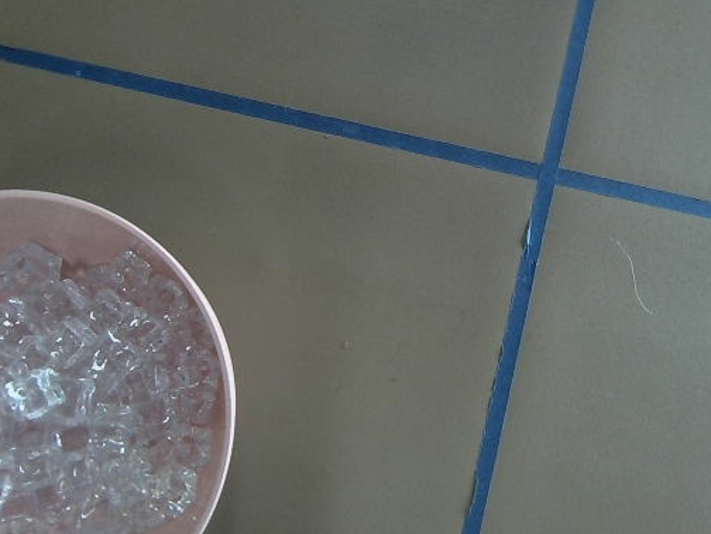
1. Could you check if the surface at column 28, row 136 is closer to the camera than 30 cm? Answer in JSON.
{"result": false}
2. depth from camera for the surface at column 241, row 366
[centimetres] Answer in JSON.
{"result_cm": 39.0}
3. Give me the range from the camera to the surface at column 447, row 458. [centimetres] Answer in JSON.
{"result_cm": 38.5}
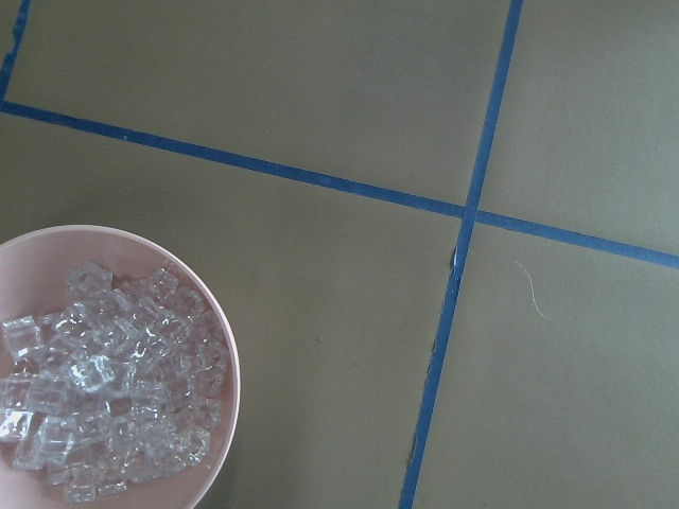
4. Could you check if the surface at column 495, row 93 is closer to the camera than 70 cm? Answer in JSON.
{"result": true}
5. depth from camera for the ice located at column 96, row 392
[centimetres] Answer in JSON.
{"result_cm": 33.2}
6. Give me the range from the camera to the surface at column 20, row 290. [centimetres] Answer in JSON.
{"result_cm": 34.3}
